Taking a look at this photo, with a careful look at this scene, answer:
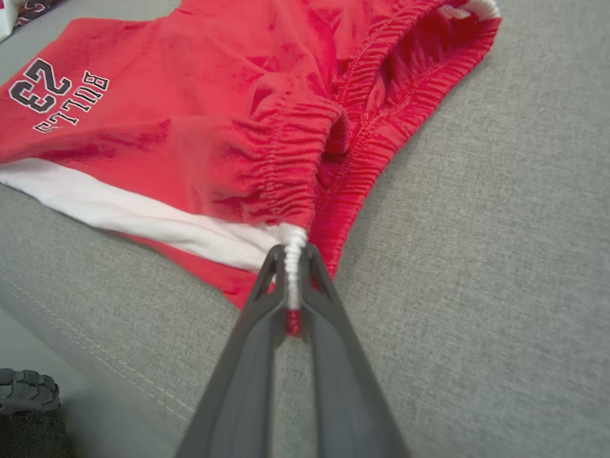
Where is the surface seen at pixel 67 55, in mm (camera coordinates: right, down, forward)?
(-166, -122, 200)

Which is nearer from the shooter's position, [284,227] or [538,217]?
[284,227]

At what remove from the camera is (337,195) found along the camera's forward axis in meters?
0.128

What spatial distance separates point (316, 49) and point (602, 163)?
13.3 cm

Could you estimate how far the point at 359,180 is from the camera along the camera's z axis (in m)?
0.128

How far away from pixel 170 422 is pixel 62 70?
234 mm

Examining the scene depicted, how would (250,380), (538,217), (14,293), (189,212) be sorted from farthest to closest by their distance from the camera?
(14,293)
(189,212)
(538,217)
(250,380)

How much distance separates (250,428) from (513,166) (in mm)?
134

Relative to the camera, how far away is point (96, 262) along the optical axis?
0.153 meters

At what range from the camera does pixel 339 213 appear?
12.5cm

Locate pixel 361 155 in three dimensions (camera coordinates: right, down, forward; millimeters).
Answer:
(23, -31, 132)

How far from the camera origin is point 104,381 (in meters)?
0.136

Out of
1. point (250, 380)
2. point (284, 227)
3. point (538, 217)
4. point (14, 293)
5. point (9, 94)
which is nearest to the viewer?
point (250, 380)

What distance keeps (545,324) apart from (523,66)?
0.126 m

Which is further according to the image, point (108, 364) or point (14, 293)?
point (14, 293)

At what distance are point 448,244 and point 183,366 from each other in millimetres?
116

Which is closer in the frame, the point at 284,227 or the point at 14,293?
the point at 284,227

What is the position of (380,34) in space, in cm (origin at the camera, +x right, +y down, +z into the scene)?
(3.4, -8.7, 14.0)

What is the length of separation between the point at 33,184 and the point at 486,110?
0.254 meters

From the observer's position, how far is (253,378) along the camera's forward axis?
6.0cm

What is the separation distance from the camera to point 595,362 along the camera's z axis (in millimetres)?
98

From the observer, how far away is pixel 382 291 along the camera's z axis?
0.386 ft

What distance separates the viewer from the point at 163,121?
0.525 ft
